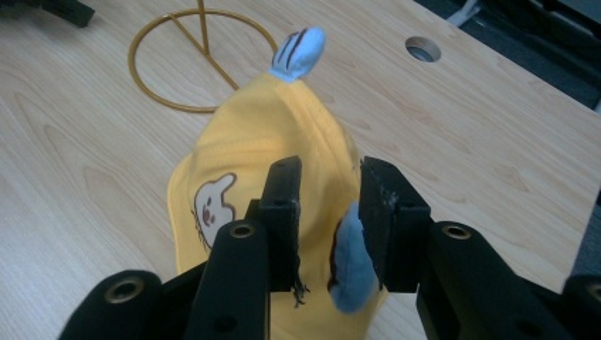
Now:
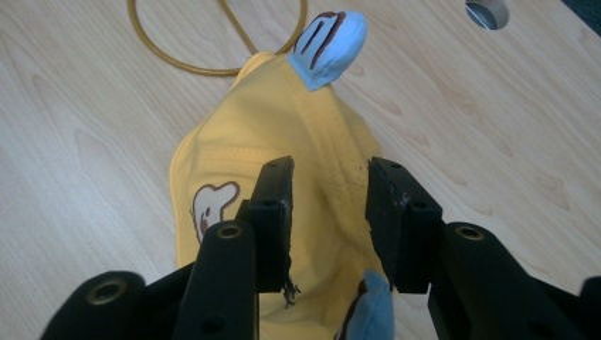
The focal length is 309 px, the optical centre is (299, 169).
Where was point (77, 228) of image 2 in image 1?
[85, 253]
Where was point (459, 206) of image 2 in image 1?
[436, 198]
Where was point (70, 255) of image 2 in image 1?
[78, 280]
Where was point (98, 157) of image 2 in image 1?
[105, 188]
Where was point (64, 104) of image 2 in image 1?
[73, 146]
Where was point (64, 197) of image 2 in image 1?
[73, 226]
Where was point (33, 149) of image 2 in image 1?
[43, 186]
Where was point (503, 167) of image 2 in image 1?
[465, 163]
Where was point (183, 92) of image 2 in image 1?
[181, 128]
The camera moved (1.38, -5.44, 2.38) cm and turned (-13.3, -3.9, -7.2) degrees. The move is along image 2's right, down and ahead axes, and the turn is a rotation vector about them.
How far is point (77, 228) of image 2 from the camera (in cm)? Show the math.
In image 1: (85, 253)
Lens distortion: small
Without the rotation = (85, 253) rotated by (13.3, 3.9, 7.2) degrees = (116, 153)
Shift in y = 153 - 228 = -75 px
Pixels from centre = 153 - 169 = -16 px
Depth = (focal length × move down - pixels from centre × move ahead) / shift = (309 × (-5.44) - (-16) × 2.38) / (-75) = (-1680.96 - (-38.08)) / (-75) = -1642.88 / (-75) = 21.9 cm
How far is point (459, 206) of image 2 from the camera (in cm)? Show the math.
In image 1: (436, 198)
Lens distortion: small
Without the rotation = (436, 198) rotated by (13.3, 3.9, 7.2) degrees = (461, 145)
Shift in y = 145 - 206 = -61 px
Pixels from centre = 145 - 169 = -24 px
Depth = (focal length × move down - pixels from centre × move ahead) / shift = (309 × (-5.44) - (-24) × 2.38) / (-61) = (-1680.96 - (-57.12)) / (-61) = -1623.84 / (-61) = 26.6 cm
